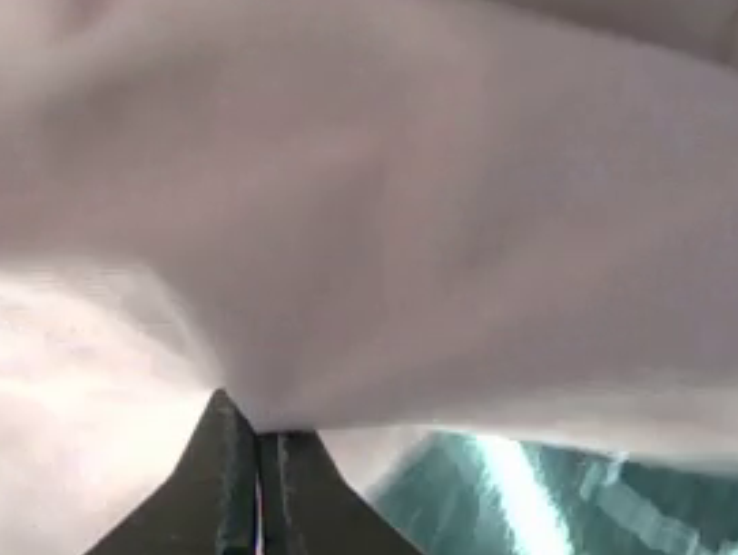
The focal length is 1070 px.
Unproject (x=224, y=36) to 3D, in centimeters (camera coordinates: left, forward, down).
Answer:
(2.3, 16.6, -3.8)

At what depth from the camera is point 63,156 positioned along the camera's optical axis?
0.18 m

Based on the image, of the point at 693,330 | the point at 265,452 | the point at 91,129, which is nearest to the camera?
the point at 265,452

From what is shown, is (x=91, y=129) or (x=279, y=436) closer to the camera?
(x=279, y=436)

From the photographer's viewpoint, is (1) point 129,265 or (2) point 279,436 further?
(1) point 129,265

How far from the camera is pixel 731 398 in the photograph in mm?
156

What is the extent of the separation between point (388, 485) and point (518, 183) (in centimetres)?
12.6

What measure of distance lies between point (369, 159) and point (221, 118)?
0.03 meters

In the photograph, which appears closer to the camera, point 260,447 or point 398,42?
point 260,447

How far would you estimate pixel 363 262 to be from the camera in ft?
0.52

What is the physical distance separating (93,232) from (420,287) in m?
0.06

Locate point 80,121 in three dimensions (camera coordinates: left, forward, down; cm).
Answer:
(4.9, 17.7, -2.6)

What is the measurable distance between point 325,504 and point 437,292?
6.0 centimetres

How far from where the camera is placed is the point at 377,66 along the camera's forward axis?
0.16m

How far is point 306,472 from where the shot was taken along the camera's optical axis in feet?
0.36

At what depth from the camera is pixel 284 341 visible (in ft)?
0.52

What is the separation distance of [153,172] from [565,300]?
6.9cm

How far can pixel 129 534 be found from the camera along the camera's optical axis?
0.09 metres

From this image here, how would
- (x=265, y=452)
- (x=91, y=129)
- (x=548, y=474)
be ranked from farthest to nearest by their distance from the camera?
1. (x=548, y=474)
2. (x=91, y=129)
3. (x=265, y=452)

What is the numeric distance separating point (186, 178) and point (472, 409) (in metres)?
0.06

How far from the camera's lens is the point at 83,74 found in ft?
0.57

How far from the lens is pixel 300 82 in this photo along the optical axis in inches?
6.52

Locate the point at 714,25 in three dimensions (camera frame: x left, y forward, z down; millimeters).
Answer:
(-52, 168, -38)
